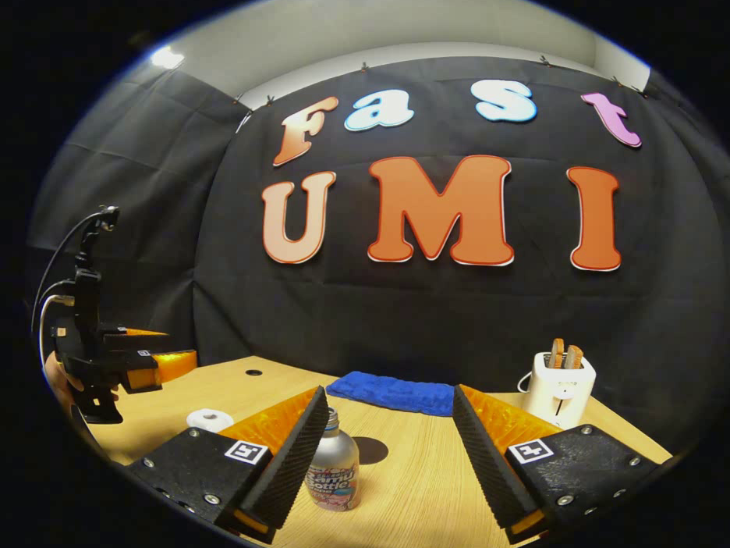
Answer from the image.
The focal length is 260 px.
- From where this photo was taken, how far away is pixel x=477, y=259?
(A) 13.4 inches
(B) 21.2 inches
(C) 33.6 inches
(D) 53.3 inches
- B
- Pixel x=526, y=182 further away than pixel x=255, y=146?
(A) No
(B) Yes
- A
- Who is nearer to the camera, pixel x=399, y=222 or pixel x=253, y=202?
(A) pixel x=399, y=222
(B) pixel x=253, y=202
- A
- i need the depth for pixel x=448, y=108
(A) 23.6 inches
(B) 45.6 inches
- A
- How far away from the viewer does pixel x=430, y=201 sit?
(A) 49.8 inches
(B) 10.9 inches
(C) 23.3 inches
(D) 5.1 inches
- C
- How far does pixel x=448, y=108 sit from pixel x=253, y=202?
(A) 17.4 inches
(B) 30.6 inches
- B
